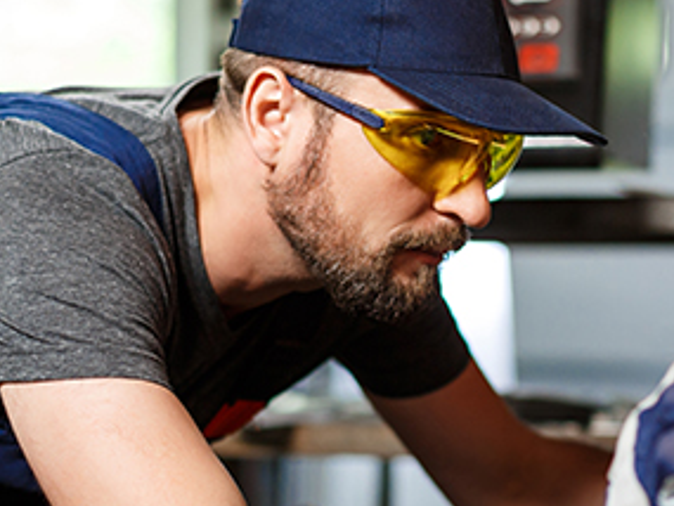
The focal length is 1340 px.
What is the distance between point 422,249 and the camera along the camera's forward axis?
55.4 inches

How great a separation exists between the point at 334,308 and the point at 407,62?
40cm

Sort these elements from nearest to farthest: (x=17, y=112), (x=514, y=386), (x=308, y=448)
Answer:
(x=17, y=112), (x=308, y=448), (x=514, y=386)

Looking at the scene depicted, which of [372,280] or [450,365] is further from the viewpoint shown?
[450,365]

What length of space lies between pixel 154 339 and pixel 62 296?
9 cm

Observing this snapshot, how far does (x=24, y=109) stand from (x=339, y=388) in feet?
8.72

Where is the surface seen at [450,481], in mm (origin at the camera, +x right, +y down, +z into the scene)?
(148, 298, 1731)

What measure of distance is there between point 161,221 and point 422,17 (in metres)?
0.32

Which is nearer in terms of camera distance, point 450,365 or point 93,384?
point 93,384

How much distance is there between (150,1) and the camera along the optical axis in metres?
4.09

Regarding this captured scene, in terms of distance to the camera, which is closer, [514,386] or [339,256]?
[339,256]

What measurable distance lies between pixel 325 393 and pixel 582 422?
4.05ft

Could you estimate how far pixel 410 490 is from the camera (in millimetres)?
4090

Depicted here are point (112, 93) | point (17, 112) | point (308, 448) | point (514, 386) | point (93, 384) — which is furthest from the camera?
point (514, 386)

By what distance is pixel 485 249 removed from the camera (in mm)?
3681

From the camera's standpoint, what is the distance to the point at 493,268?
3669 millimetres

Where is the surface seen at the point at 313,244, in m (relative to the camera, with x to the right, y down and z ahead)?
(-0.02, -0.01, 1.41)

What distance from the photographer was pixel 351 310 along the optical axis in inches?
57.8

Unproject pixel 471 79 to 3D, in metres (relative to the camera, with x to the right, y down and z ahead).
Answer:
(0.13, -0.17, 1.31)

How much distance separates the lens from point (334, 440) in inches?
91.7

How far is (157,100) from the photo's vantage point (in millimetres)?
1638

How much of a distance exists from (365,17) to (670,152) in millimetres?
2595

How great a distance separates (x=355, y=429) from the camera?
2.33m
